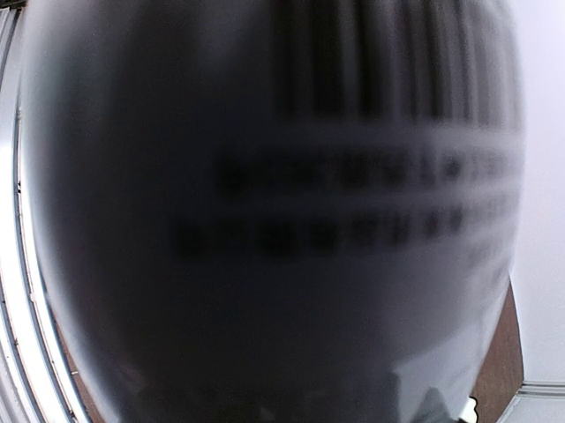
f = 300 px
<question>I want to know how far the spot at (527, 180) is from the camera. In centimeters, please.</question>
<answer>Around 45.8 centimeters.</answer>
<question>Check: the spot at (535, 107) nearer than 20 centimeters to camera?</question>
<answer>No.</answer>
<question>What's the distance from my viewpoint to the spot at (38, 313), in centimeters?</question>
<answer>Around 18.0 centimeters.</answer>
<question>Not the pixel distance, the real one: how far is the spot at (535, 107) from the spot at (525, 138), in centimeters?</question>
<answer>Around 6.7 centimeters.</answer>
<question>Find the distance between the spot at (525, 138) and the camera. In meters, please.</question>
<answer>Around 0.443 meters.</answer>
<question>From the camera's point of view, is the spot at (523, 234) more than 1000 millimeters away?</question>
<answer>No.</answer>
